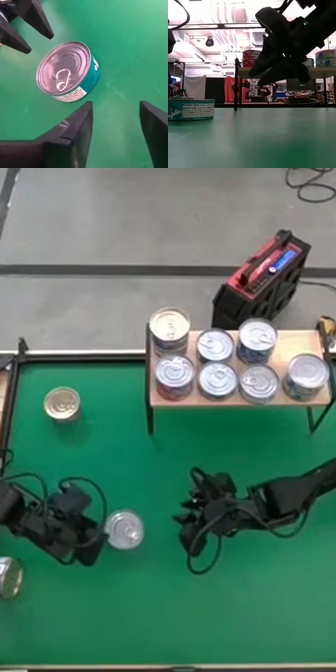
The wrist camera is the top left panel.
How far ahead, along the approach direction, is the can at (66, 70) from the gripper fingers? No need to be exact.

roughly 10 cm

Give me the in-plane correction for aiming the gripper at the can at (66, 70). No need to be exact.

left 6 cm; up 0 cm

